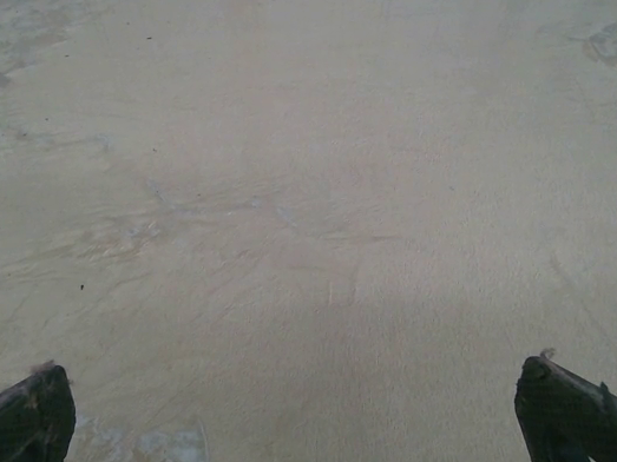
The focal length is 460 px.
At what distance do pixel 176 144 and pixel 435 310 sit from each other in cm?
14.9

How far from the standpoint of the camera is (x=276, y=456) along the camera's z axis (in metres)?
0.14

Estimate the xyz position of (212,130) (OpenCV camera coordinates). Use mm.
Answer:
(-51, -53, 240)

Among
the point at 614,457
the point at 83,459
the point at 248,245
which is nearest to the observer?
the point at 614,457

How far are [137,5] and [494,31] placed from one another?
0.815ft

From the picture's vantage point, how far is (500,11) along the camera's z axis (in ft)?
1.03

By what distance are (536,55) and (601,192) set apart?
0.11 meters

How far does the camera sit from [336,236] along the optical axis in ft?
0.65

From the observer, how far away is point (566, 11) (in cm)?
31.4

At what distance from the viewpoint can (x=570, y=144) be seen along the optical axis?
0.23 m

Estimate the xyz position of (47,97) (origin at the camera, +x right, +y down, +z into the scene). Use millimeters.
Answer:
(-152, -78, 258)

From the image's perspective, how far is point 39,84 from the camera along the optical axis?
0.27 m

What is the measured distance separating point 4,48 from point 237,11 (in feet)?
0.52

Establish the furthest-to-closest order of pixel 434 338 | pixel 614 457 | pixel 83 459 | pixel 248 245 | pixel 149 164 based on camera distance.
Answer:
pixel 149 164, pixel 248 245, pixel 434 338, pixel 83 459, pixel 614 457

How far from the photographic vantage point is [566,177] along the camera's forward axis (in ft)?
0.72

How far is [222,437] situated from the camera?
0.486ft

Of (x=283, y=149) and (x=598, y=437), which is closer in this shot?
(x=598, y=437)

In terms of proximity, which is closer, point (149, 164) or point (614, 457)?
point (614, 457)

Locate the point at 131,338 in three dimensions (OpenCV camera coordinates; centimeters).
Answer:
(-6.6, 4.0, 16.8)

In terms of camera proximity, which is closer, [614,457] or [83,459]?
[614,457]

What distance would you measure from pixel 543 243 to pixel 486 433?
8.6 cm

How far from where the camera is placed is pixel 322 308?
17.7 centimetres

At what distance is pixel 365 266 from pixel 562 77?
17.8 cm
